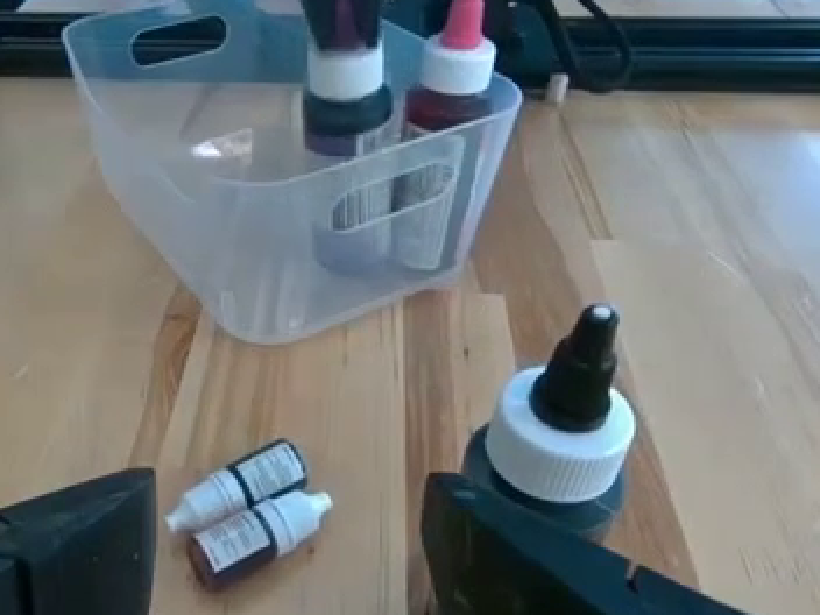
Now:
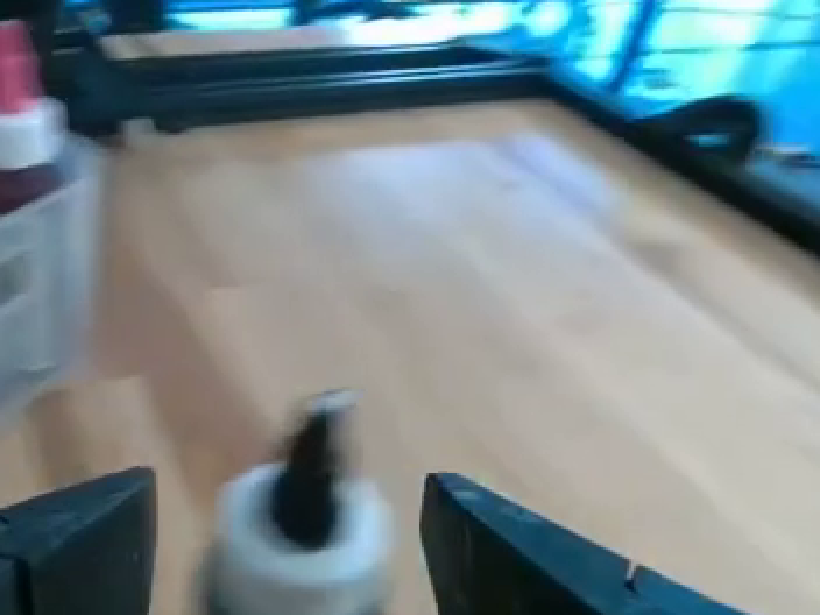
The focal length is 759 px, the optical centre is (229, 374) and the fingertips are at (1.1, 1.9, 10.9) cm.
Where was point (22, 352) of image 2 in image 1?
[413, 252]
